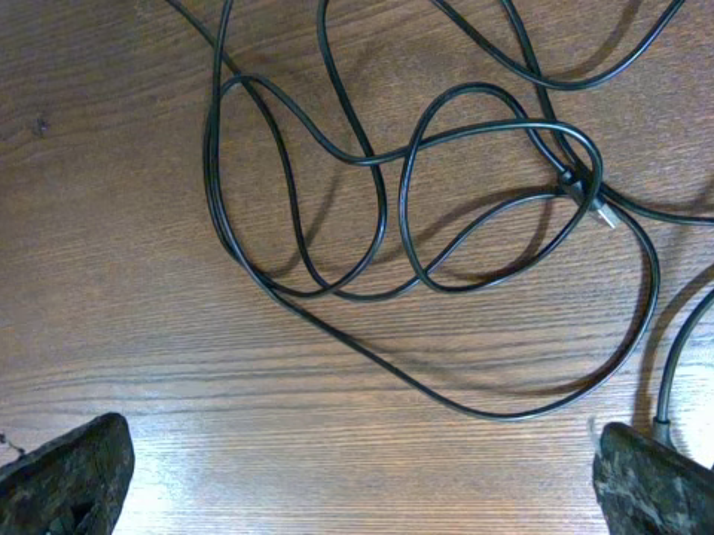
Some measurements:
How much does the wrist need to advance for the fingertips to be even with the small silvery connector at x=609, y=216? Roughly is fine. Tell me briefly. Something like 13 cm.
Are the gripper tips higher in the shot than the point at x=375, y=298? No.
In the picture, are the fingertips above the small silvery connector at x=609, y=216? No.
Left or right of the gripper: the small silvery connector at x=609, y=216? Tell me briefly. Hmm, right.
